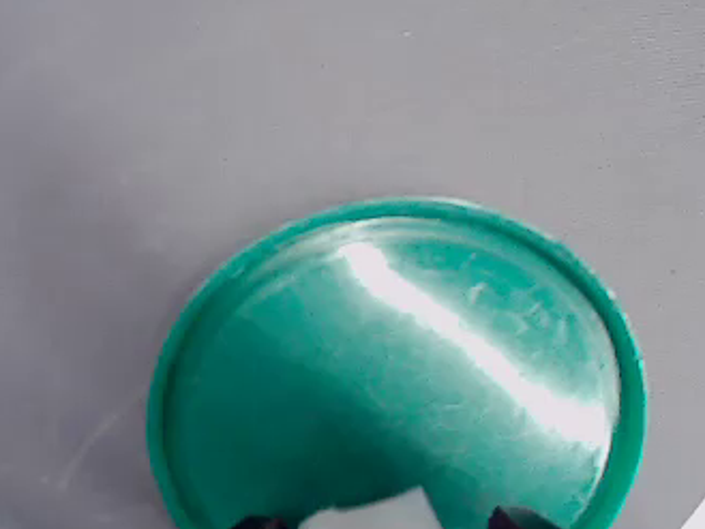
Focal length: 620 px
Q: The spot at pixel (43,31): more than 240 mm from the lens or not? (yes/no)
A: no
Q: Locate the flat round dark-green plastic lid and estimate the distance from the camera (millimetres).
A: (406,378), 95 mm
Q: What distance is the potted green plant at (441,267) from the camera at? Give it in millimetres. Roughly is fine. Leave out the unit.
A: potted green plant not found
